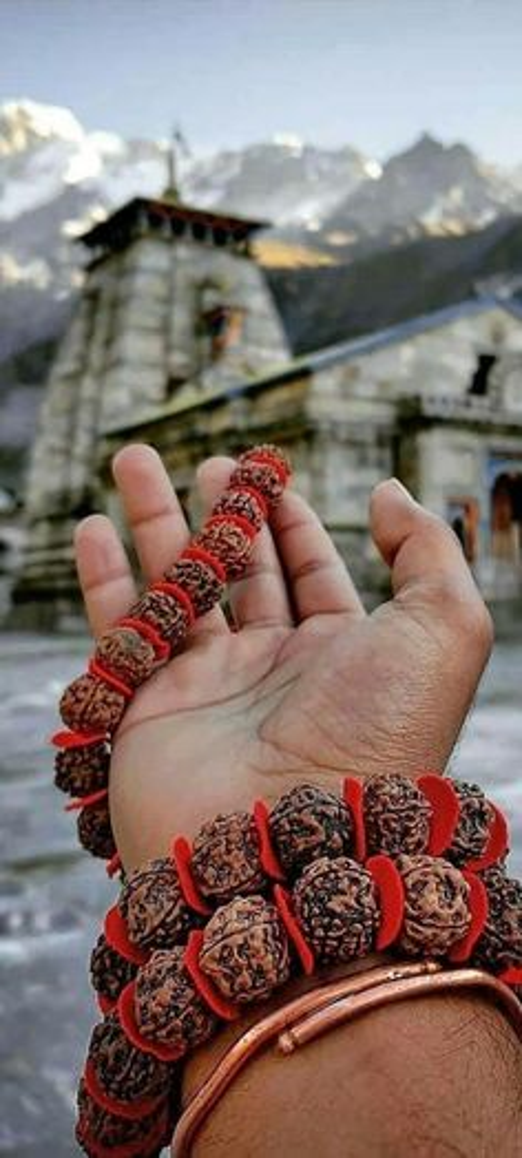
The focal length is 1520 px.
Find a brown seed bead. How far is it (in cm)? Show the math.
Pixel: (337, 909)
Opposite edges: (328, 858), (346, 960)
Span in the image = sqrt((346 - 328)^2 + (960 - 858)^2) = 104 px
Physical span: about 2.3 cm
Distance from the camera = focal length * physical span / span in the image = 1520 * 2.3 / 104 = 33.6 cm
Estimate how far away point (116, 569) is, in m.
0.465
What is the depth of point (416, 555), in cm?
42.2
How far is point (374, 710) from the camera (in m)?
0.406
